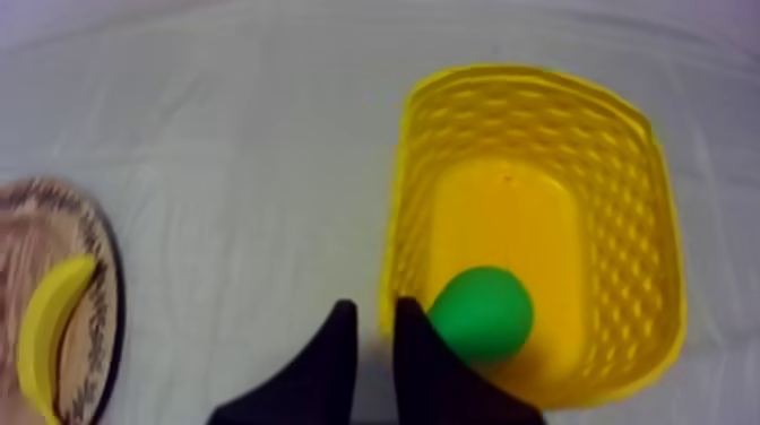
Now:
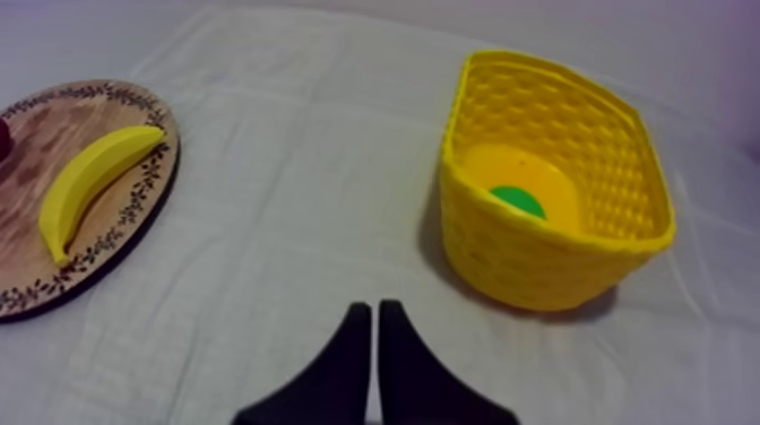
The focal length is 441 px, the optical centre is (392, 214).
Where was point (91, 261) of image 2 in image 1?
[80, 418]
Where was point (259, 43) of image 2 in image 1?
[180, 69]
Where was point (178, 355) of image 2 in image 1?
out of view
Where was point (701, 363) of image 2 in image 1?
[711, 399]
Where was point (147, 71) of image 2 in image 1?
[71, 147]
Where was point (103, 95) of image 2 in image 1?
[32, 200]
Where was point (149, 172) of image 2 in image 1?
[98, 302]
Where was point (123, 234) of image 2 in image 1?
[98, 384]
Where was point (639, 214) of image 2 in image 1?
[647, 277]
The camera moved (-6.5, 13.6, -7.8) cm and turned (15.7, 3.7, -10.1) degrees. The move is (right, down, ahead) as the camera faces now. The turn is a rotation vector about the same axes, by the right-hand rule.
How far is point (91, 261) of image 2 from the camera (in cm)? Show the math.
Same point in image 1: (80, 418)
Lens distortion: too large to triangulate
Depth ≈ 26.3 cm
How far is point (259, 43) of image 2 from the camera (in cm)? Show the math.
Same point in image 1: (180, 69)
Lens distortion: too large to triangulate
Depth ≈ 50.6 cm
